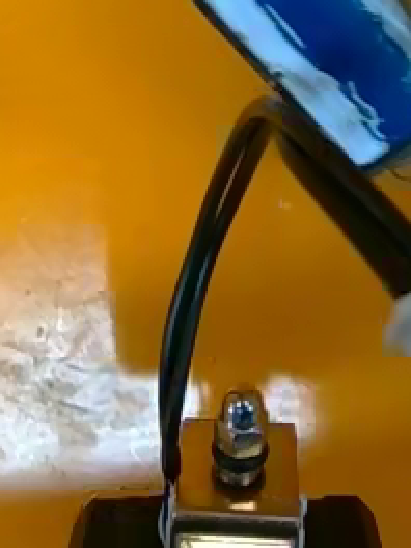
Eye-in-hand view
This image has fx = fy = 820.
1. How far is pixel (x=192, y=173) from me, looking through this camera?
10.0 cm.
2. 7.3 cm: is pixel (x=92, y=447) farther than that from the camera?
Yes.
3. which is deeper pixel (x=387, y=412) or pixel (x=297, y=30)
Pixel (x=387, y=412), by depth.
